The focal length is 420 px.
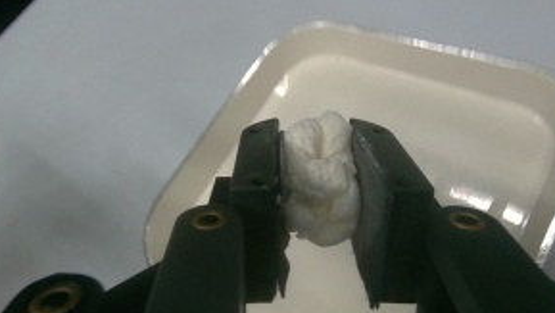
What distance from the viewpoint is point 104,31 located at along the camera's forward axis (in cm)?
33.2

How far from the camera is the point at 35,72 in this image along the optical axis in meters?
0.34

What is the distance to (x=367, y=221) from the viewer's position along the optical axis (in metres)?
0.09

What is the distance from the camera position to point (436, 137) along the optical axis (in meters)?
0.18

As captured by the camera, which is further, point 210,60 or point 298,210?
point 210,60

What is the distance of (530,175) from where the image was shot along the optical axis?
0.16m

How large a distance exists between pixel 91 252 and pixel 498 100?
216 mm

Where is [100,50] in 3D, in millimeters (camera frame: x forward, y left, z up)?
(321, 139, 83)

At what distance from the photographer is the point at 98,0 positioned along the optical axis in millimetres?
360

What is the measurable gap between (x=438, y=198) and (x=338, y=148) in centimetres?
8.3

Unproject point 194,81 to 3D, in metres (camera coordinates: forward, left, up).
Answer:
(0.262, 0.052, 0.048)

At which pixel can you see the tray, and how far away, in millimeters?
[481,125], 177 millimeters

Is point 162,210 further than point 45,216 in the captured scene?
No

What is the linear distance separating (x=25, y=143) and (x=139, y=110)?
10.1 cm

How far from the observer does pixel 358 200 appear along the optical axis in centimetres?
9.3

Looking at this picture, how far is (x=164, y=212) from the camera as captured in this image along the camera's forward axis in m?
0.20

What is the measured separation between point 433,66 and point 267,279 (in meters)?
0.14

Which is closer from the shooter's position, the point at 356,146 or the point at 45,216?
the point at 356,146
